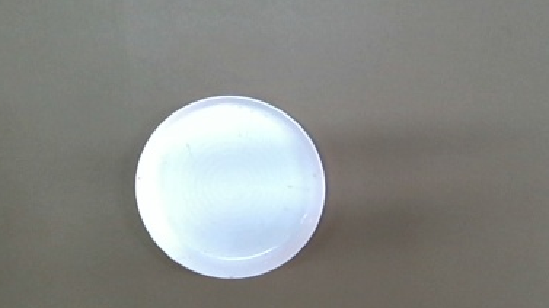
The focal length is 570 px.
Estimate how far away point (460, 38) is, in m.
0.551
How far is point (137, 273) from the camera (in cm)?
58.5
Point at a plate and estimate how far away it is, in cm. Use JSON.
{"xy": [229, 169], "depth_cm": 56.5}
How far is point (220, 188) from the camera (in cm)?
56.7
